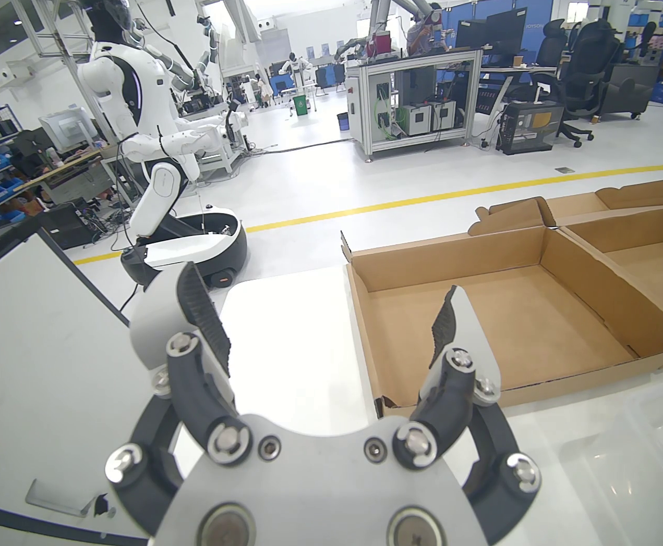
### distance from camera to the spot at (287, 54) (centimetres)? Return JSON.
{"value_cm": 521.6}

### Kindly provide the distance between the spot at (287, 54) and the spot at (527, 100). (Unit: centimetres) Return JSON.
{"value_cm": 492.3}

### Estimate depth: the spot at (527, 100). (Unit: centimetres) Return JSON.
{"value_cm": 271.6}

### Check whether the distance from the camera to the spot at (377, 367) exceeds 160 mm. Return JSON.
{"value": true}

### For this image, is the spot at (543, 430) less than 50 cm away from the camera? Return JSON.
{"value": true}

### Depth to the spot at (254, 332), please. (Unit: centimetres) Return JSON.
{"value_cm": 39.8}

